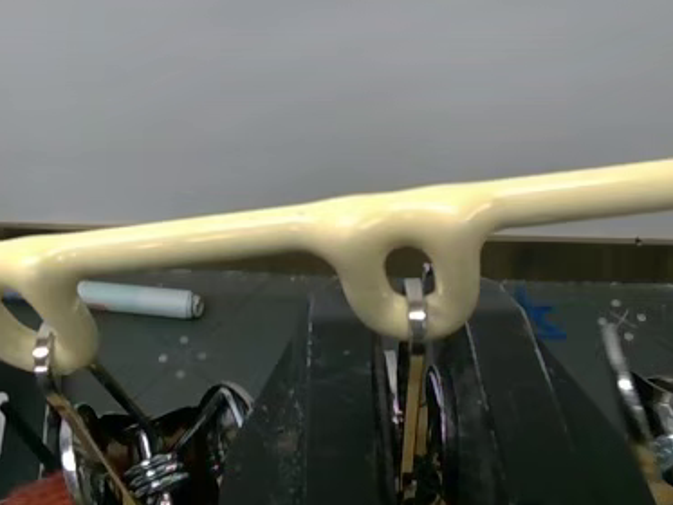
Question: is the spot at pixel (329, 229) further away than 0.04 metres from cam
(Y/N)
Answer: Y

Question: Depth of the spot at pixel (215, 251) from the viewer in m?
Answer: 0.076 metres

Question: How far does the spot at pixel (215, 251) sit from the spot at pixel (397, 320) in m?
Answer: 0.021 metres

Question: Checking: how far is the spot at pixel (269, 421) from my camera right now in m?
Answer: 0.069 metres

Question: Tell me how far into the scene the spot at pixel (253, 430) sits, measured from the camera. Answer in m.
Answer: 0.068 metres

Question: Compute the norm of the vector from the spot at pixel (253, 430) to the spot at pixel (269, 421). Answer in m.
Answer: 0.002 metres

